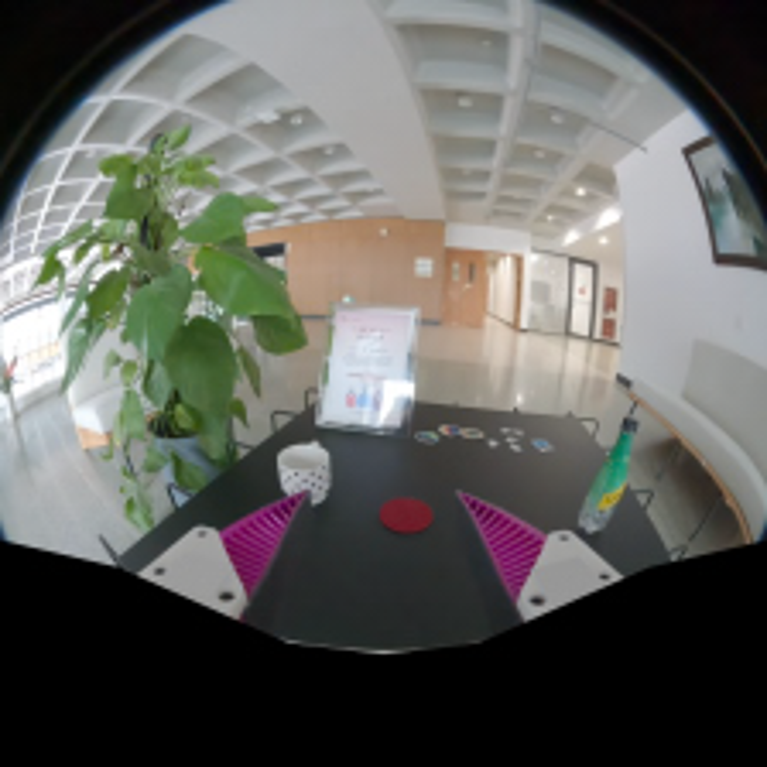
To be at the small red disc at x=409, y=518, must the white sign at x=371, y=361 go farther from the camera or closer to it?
closer
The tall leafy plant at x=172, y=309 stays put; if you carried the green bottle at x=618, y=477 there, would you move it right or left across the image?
left
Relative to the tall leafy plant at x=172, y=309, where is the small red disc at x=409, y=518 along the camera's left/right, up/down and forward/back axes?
39.6 cm right, 34.3 cm down, 5.2 cm forward
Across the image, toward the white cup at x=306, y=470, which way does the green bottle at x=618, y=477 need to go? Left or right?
left
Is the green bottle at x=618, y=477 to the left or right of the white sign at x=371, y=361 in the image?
right
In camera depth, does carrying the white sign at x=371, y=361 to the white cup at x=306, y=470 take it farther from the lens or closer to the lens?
closer
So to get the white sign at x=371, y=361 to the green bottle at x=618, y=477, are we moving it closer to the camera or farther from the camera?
closer
